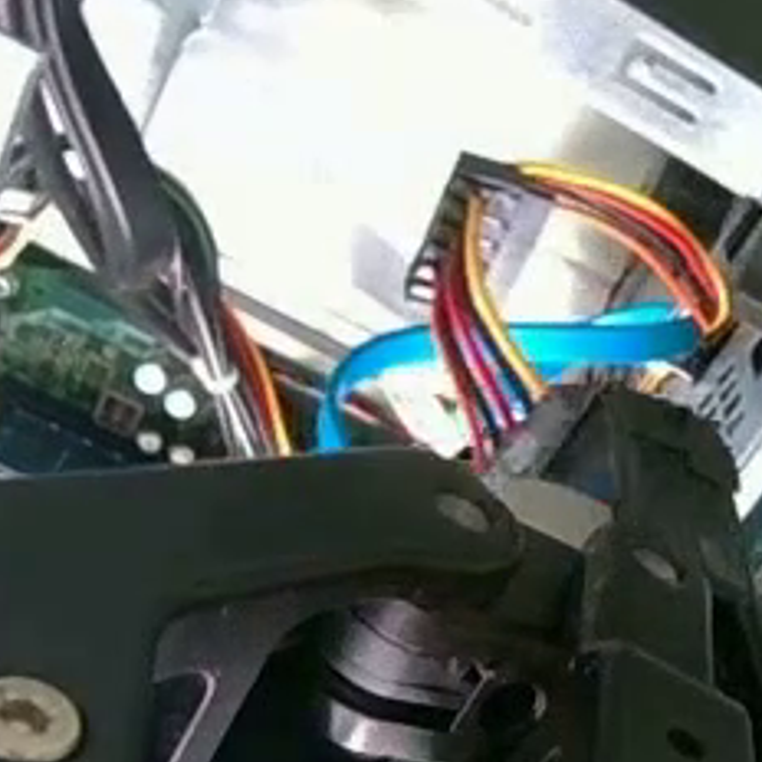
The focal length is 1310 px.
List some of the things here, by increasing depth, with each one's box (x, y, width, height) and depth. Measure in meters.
- multicolored wire bundle: [430, 164, 302, 299], 0.176 m
- blue cable: [315, 305, 385, 148], 0.238 m
- multicolored wire bundle: [161, 171, 135, 286], 0.266 m

